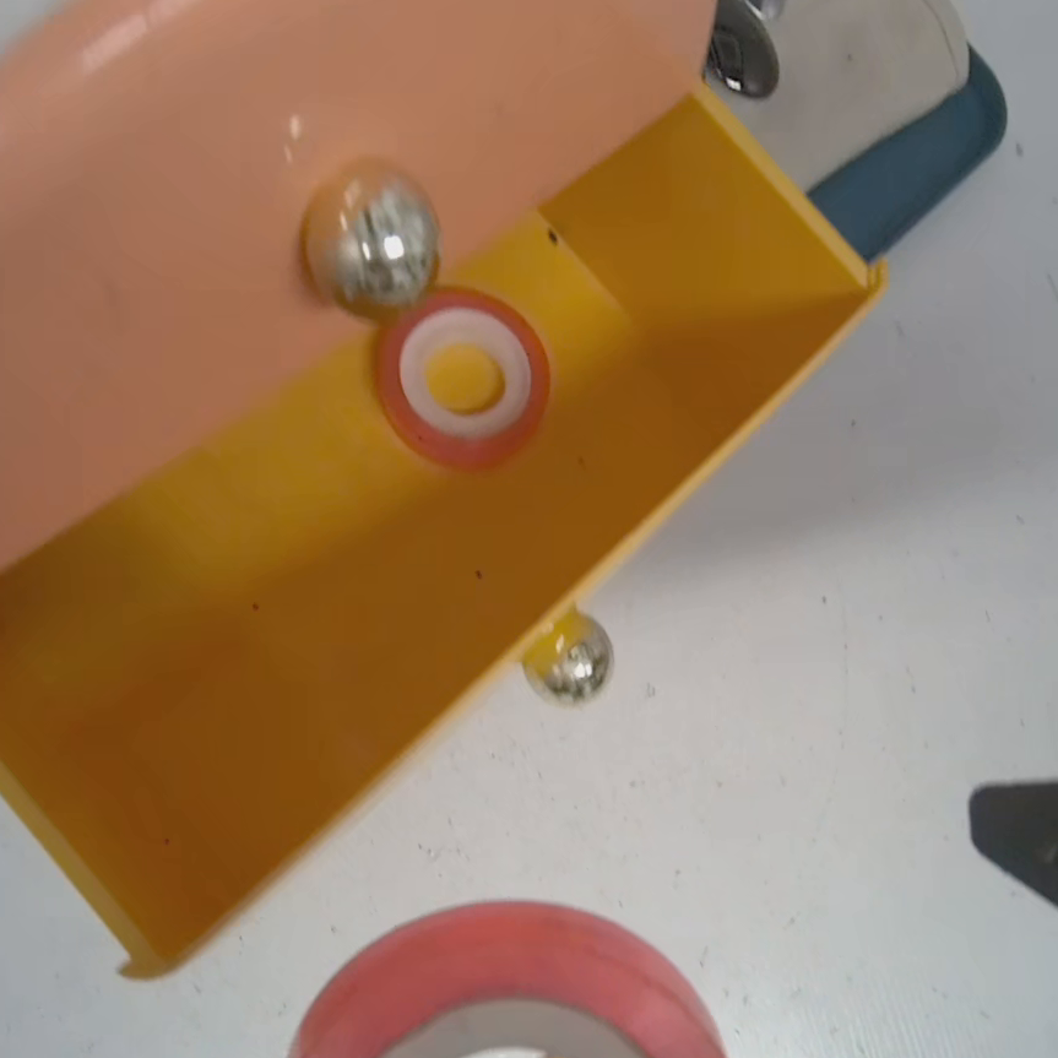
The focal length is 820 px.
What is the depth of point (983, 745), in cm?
38.2
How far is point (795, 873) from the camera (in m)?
0.357
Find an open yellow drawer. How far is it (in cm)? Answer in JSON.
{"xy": [239, 738], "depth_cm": 24.0}
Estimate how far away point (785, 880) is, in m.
0.355
